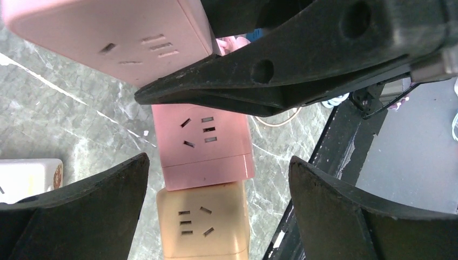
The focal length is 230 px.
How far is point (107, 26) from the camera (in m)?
0.061
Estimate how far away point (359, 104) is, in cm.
45.3
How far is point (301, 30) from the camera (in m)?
0.066
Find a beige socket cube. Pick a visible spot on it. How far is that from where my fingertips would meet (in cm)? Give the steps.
Where the fingertips would meet: at (218, 158), depth ≈ 14.9 cm
Beige socket cube: at (204, 224), depth ≈ 14.6 cm
Forward = object depth - fingertip depth = 14.6 - 14.9 = -0.3 cm
Right of the fingertips ≈ -0.9 cm
Down from the fingertips ≈ 4.1 cm
Distance = √(forward² + right² + down²) = √((-0.3)² + (-0.9)² + 4.1²) = 4.2 cm
